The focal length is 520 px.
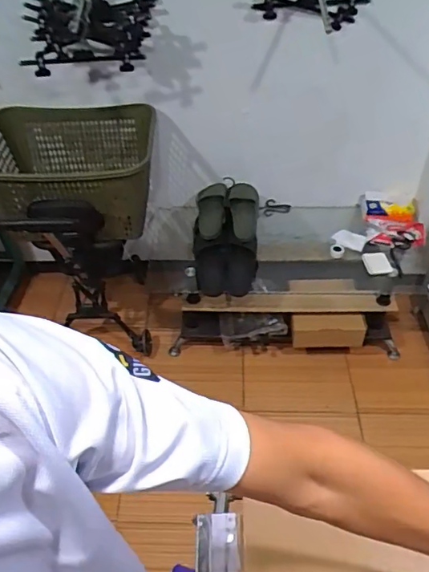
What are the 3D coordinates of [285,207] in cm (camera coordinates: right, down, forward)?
(28.0, -31.1, 208.3)

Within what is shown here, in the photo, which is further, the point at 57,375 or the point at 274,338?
the point at 274,338

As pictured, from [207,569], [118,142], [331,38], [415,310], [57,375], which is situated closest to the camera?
[57,375]

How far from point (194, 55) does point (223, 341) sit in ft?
3.201

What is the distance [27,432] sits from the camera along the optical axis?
0.846 ft

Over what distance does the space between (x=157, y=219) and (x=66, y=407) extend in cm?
190.3

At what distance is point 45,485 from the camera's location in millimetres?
274

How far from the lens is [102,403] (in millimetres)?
295

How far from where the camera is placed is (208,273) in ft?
5.881

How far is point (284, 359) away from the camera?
2.000m

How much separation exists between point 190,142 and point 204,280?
50.6cm

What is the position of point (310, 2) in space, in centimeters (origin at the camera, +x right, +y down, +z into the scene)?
(28.0, -82.6, 155.1)

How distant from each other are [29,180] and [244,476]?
1.371m

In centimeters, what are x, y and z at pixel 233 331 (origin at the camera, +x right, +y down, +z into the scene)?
(7.1, 16.9, 191.4)

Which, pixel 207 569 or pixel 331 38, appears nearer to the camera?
pixel 207 569

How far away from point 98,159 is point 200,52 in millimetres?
531

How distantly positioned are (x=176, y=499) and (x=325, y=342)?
1.184 meters

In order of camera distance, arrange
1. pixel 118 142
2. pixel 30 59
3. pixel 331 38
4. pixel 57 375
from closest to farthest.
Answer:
pixel 57 375 → pixel 30 59 → pixel 331 38 → pixel 118 142

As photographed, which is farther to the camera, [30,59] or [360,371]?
[360,371]

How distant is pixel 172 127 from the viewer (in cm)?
183.9

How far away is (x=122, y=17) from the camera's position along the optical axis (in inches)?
57.96

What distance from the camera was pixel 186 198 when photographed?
2.023m

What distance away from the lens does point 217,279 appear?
69.86 inches
